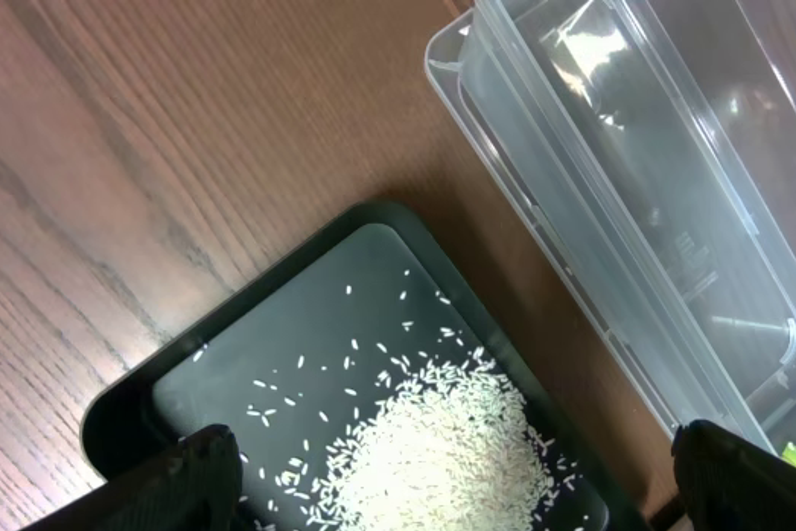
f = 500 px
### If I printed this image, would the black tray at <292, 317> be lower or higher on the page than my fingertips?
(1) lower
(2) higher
(2)

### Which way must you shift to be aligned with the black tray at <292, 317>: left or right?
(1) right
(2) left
(2)

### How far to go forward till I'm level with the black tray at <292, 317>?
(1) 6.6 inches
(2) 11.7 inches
(1)

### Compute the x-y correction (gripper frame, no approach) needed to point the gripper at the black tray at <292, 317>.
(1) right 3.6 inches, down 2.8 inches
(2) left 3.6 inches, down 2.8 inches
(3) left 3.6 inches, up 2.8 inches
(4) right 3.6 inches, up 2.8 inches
(2)

